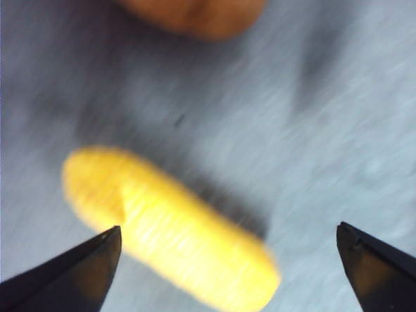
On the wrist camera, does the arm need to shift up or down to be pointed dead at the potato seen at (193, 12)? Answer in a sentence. In the gripper's camera frame, the direction toward the potato seen at (193, 12) is up.
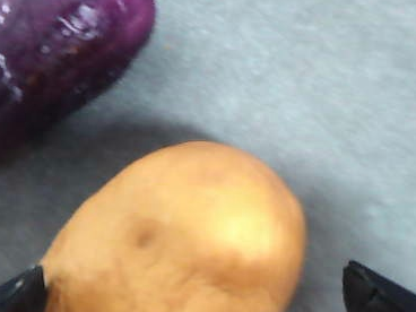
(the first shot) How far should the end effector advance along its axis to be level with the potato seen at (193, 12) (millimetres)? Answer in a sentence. Projected onto the approach axis, the distance from the fingertips to the potato seen at (193, 12) comes to 24 millimeters.
